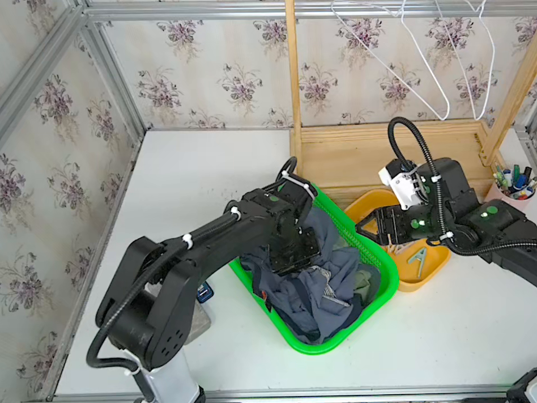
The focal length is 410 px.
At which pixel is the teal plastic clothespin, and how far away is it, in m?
(420, 255), 0.954 m
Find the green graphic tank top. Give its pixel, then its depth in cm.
(368, 276), 88.0 cm
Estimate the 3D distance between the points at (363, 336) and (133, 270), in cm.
53.4
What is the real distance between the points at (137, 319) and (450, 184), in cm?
45.1
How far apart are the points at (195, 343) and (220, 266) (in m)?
0.392
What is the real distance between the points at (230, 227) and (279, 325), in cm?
30.1
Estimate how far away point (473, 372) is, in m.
0.826
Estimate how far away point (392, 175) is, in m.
0.739
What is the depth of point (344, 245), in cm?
93.0
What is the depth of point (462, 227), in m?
0.591
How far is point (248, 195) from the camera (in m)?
0.668
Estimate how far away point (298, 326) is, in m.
0.805
